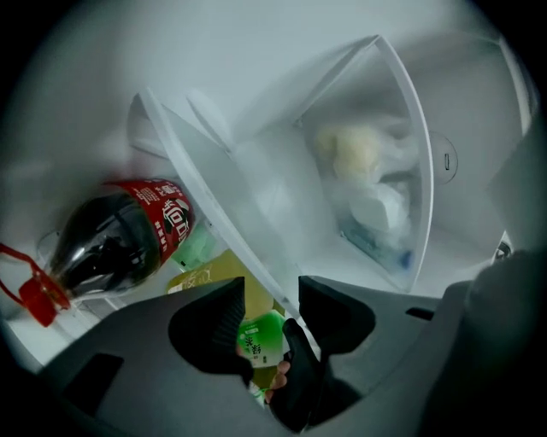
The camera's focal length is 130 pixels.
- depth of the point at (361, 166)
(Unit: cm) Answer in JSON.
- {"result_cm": 19.6}
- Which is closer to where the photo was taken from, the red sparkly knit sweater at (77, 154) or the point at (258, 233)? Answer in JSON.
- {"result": null}
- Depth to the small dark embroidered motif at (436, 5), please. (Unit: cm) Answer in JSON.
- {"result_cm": null}
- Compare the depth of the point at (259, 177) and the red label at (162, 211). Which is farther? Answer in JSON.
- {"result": "point at (259, 177)"}
